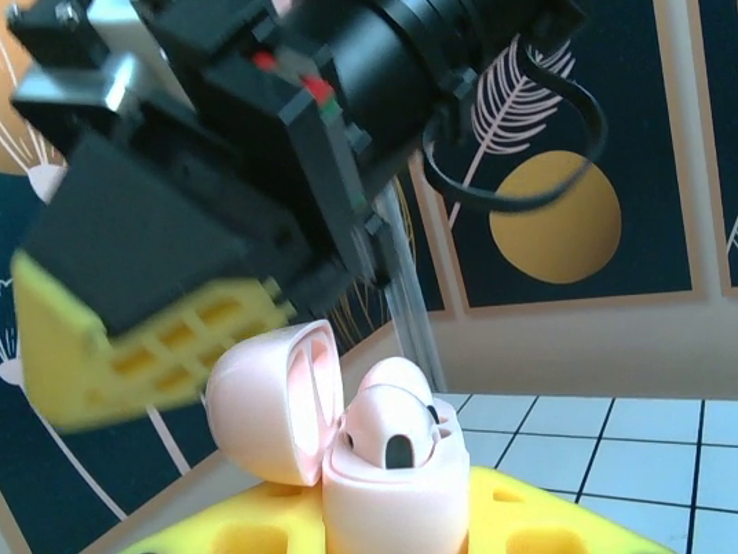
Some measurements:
(1) what depth is the open pink case seen at 394,516 at
In cm, please. Number only.
Solution: 6.3
(2) what depth is the point at 702,91 at
In cm, please. Number only.
Solution: 58.8
(3) what depth is the earbud seen at 394,433 at
In cm, please. Number only.
Solution: 7.0
(4) what depth is the point at 232,489 at
In cm, please. Number only.
Solution: 59.5
(5) what depth is the point at 562,488 at
In cm, please. Number only.
Solution: 52.6
(6) what depth is the point at 671,47 at
In cm, please. Number only.
Solution: 59.1
(7) Calculate the distance from the earbud seen at 394,433 to the open pink case seen at 394,516. In cm, please. Number only.
Solution: 1.0
(8) At what distance from the camera does the point at 17,445 appear? In cm, please. Number only.
Solution: 43.9
